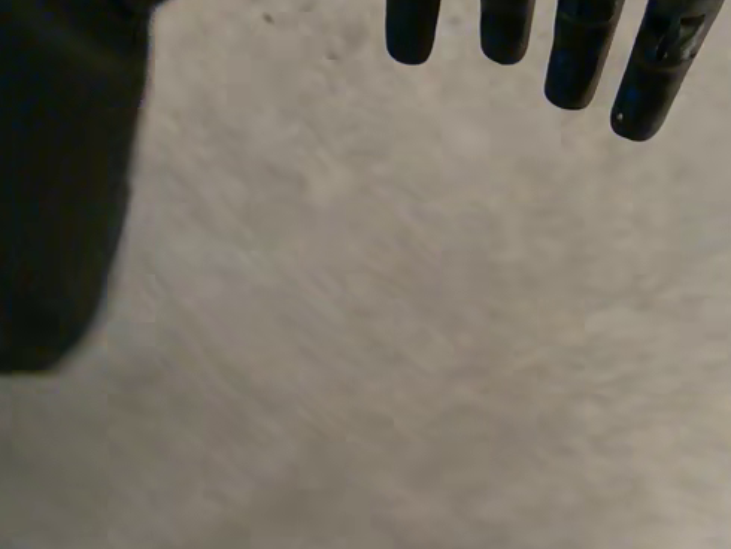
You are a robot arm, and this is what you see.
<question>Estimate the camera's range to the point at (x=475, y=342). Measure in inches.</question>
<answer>I'd estimate 31 in.</answer>
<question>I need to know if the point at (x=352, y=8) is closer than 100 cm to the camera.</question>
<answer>Yes</answer>
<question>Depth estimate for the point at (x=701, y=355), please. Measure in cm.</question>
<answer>About 79 cm.</answer>
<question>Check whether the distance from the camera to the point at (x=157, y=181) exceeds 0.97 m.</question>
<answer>No</answer>
